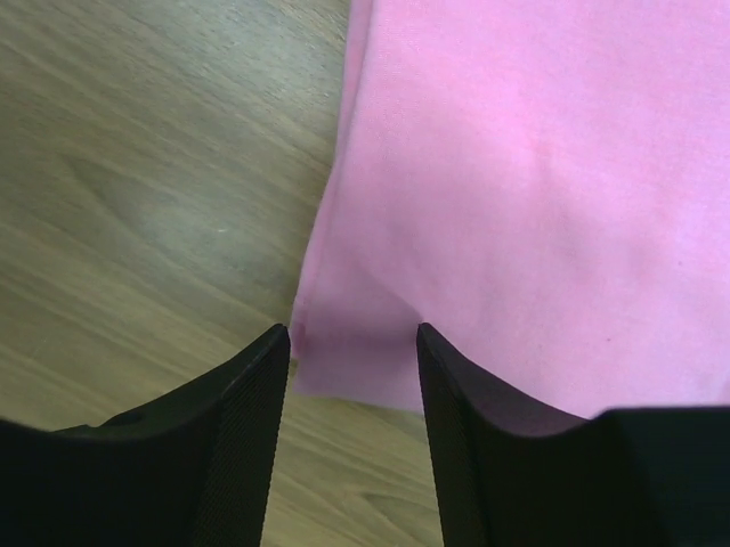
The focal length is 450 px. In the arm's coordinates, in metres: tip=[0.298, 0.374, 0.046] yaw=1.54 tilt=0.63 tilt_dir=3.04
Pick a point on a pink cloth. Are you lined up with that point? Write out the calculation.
Pink cloth: pixel (528, 193)
Going straight down, the gripper lands at: (350, 314)
Gap right in the image ≈ 0.062 m
Gap up in the image ≈ 0.045 m
Image right, in the arm's axes = (cos(yaw), sin(yaw)) = (cos(1.54), sin(1.54)) = (0.031, 1.000)
Image up, in the arm's axes = (-sin(yaw), cos(yaw)) = (-1.000, 0.031)
Move = gap right × image right + gap up × image up = 0.062 × (0.031, 1.000) + 0.045 × (-1.000, 0.031) = (-0.043, 0.063) m
New position = tip + move = (0.298, 0.374) + (-0.043, 0.063) = (0.255, 0.437) m
Length of the move = √((-0.043)² + 0.063²) = 0.076 m
Lined up (within 0.02 m)? 0.076 ≥ 0.02, so no
